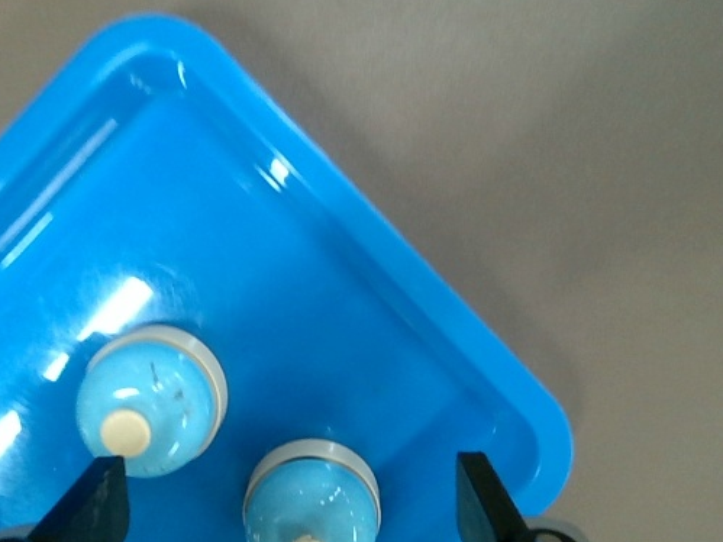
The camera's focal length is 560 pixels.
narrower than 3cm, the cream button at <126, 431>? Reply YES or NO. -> YES
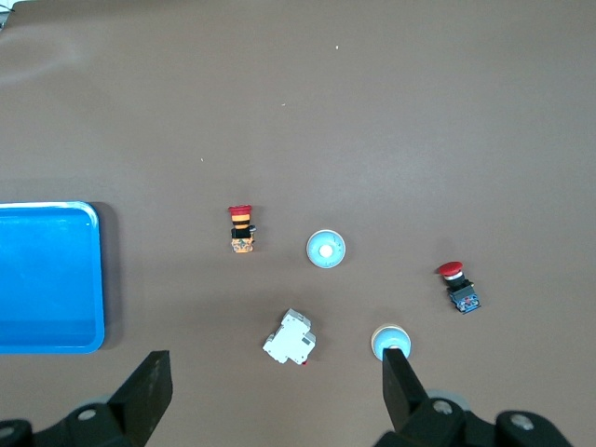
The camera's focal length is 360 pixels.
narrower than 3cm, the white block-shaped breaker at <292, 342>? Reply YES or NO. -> NO
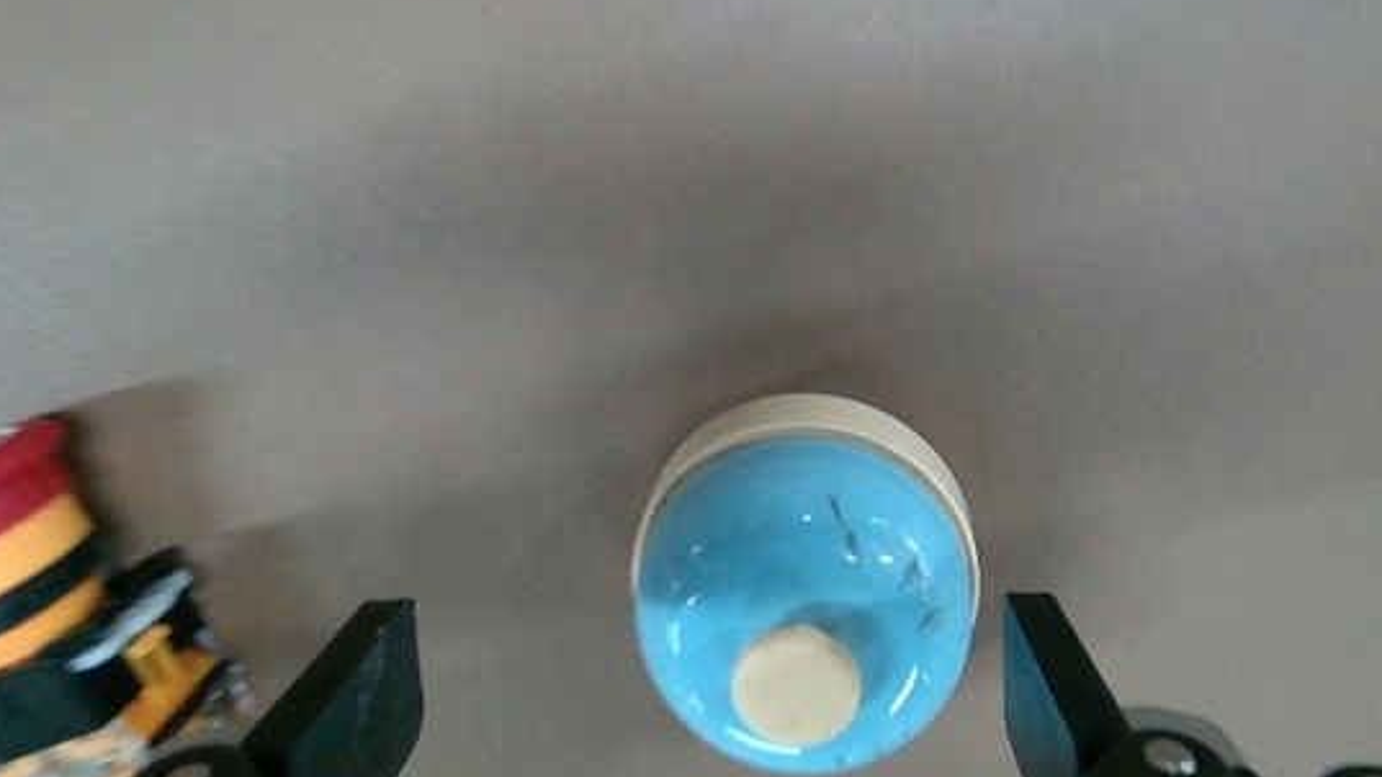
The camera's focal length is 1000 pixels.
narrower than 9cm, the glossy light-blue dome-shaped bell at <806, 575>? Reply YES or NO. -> YES
